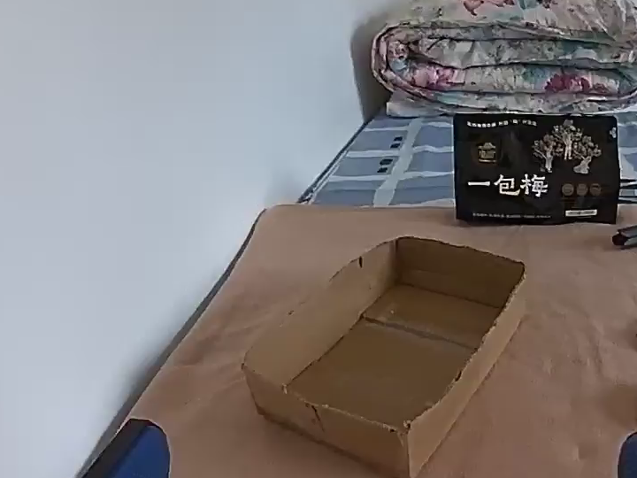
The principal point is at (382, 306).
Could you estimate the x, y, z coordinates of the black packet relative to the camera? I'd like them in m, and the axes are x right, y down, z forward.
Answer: (0.184, -0.144, 0.729)
